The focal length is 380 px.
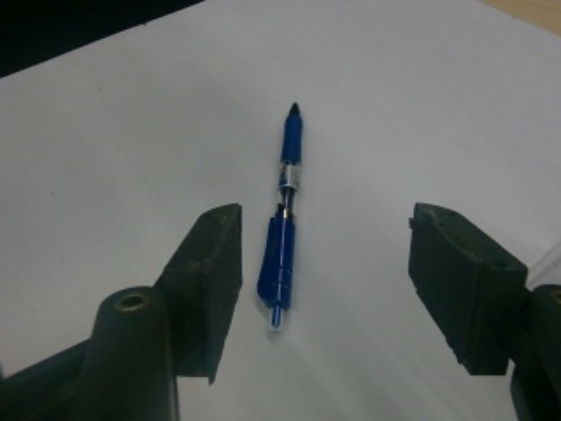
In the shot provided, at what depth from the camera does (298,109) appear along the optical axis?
0.799ft

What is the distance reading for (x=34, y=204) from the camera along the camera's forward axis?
0.223 meters

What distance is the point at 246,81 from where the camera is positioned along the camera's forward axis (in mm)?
273

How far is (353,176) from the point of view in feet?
0.710

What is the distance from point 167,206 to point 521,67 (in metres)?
0.256

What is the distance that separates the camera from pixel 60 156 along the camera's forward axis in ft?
0.796

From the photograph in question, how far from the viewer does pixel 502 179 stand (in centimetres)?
20.6

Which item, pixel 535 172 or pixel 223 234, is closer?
pixel 223 234

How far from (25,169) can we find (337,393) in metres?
0.223

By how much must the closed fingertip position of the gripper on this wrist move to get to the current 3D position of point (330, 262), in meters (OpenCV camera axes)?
(0.012, 0.019, 0.074)

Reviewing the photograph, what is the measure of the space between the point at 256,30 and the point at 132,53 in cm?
10.0

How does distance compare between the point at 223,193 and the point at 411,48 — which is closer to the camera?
the point at 223,193

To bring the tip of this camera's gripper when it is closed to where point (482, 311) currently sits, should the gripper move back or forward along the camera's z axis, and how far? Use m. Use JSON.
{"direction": "back", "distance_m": 0.042}

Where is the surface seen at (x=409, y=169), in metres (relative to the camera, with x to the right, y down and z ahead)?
(0.074, -0.024, 0.216)

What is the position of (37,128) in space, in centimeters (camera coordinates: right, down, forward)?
(-16.3, -5.5, 26.0)

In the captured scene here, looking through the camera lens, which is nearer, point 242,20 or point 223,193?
point 223,193

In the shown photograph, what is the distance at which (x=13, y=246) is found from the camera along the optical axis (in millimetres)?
207

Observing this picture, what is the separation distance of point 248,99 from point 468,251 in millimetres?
214

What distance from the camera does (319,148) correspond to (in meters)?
0.231

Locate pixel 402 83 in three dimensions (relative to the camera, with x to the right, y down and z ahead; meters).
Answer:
(0.084, -0.088, 0.259)

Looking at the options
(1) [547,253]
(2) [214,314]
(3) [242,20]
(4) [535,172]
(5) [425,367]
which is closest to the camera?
(2) [214,314]

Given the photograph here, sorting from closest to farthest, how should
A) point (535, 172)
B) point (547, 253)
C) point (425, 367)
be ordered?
point (425, 367), point (547, 253), point (535, 172)

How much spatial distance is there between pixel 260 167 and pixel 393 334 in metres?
0.117

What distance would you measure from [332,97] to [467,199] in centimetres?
11.1

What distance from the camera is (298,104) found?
254 millimetres

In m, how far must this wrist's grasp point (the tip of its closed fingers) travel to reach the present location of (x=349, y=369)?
0.077

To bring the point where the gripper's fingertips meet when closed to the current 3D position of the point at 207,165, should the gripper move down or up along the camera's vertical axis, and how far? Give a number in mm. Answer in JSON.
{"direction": "up", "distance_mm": 33}
